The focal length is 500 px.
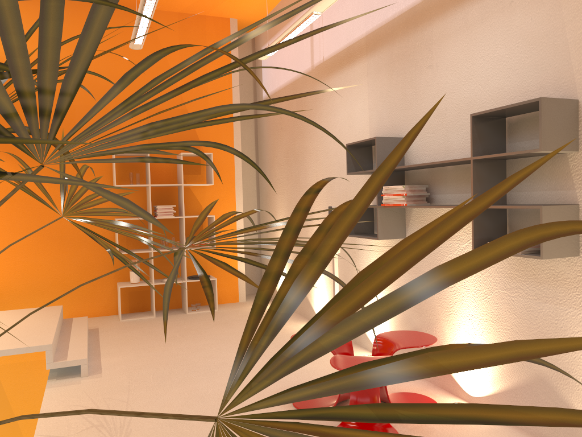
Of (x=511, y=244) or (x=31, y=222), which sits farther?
(x=31, y=222)

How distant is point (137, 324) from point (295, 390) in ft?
18.3

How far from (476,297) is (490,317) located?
0.53ft

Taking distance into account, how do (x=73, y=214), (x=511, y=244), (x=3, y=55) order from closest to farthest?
1. (x=511, y=244)
2. (x=73, y=214)
3. (x=3, y=55)

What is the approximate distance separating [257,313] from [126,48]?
6.34m

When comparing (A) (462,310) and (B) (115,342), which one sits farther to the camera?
(B) (115,342)

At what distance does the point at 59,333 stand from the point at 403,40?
13.5 ft

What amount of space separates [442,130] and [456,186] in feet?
1.37

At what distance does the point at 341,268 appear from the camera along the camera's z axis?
197 inches

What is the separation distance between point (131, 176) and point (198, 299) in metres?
1.83

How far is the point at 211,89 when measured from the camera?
22.0 feet

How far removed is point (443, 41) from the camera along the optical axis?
3458mm

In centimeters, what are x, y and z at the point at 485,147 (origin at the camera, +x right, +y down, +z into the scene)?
(112, -41, 292)

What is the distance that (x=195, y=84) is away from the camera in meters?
0.86

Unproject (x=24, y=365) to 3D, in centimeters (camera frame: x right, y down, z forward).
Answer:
(-315, 174, 597)

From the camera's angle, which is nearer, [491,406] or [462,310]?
[491,406]

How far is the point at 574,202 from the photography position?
8.45ft

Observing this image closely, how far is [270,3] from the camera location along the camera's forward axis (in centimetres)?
633

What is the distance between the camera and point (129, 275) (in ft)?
20.9

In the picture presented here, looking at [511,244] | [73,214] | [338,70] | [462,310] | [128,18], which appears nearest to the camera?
[511,244]

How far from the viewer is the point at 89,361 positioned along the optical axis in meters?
4.47

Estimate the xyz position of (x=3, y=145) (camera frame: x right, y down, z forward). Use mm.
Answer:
(-3325, -839, 5833)

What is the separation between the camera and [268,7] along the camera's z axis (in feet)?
21.1
